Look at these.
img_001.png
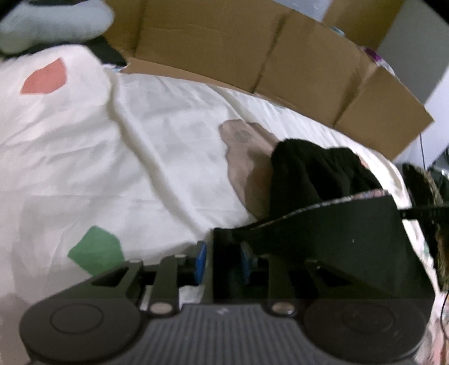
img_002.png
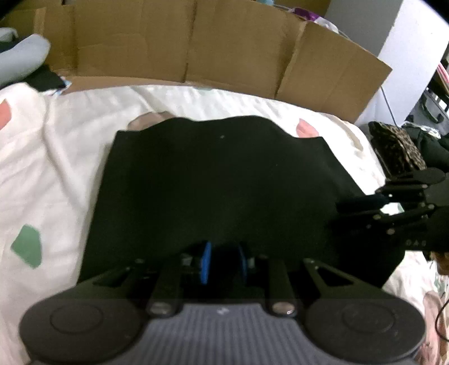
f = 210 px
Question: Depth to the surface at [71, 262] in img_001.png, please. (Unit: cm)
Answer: Somewhere near 10.7 centimetres.

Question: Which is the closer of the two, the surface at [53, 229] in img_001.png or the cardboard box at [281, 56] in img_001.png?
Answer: The surface at [53, 229] in img_001.png is closer to the camera.

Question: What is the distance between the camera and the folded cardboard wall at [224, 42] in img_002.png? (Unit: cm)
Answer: It's 35.1 centimetres away.

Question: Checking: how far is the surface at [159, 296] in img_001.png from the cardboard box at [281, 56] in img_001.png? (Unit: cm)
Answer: I get 44.4 centimetres.

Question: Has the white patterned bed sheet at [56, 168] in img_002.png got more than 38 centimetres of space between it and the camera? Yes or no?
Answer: no

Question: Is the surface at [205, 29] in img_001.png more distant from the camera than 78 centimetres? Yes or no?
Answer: no

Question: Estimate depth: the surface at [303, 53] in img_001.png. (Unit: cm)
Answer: It's about 33.2 centimetres away.

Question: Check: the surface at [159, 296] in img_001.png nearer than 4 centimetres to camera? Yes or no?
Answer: no

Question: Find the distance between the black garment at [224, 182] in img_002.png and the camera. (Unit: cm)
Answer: The depth is 18.4 centimetres.

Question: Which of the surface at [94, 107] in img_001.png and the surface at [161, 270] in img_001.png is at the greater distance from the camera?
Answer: The farther one is the surface at [94, 107] in img_001.png.

